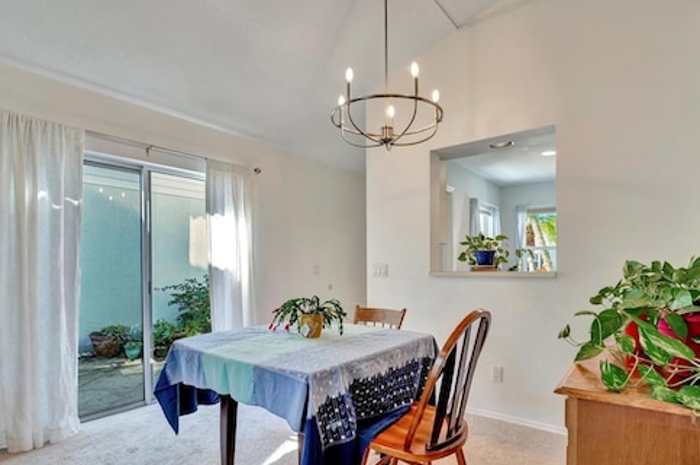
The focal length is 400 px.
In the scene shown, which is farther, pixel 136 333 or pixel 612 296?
pixel 136 333

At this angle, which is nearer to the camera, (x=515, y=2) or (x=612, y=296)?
(x=612, y=296)

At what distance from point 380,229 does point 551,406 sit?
6.21 feet

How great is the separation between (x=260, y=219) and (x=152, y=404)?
190 cm

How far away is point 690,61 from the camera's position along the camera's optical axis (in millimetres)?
2306

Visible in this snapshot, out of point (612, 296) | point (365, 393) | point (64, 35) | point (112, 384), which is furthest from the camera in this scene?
point (112, 384)

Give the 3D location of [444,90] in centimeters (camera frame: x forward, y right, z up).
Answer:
(329, 76, 113)

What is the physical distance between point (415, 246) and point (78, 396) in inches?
111

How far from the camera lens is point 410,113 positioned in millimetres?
3492

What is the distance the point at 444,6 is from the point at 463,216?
2469 millimetres

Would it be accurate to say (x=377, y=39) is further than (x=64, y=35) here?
Yes

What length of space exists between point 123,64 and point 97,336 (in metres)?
2.00

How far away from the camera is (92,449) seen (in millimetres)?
2445

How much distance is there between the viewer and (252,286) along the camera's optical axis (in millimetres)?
3823

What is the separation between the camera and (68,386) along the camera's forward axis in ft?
8.78

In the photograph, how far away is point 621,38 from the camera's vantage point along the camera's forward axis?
2.56 meters

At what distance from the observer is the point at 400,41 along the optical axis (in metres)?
3.29

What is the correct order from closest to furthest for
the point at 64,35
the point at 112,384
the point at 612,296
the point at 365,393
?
the point at 612,296 < the point at 365,393 < the point at 64,35 < the point at 112,384

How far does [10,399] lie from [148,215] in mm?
1543

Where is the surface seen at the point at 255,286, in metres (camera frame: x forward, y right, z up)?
(3.90, -0.90, -0.53)

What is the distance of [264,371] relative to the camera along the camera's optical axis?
1.65 meters

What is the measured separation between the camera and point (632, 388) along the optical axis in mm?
846

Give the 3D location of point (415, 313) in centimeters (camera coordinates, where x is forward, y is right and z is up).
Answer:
(332, 55, -68)
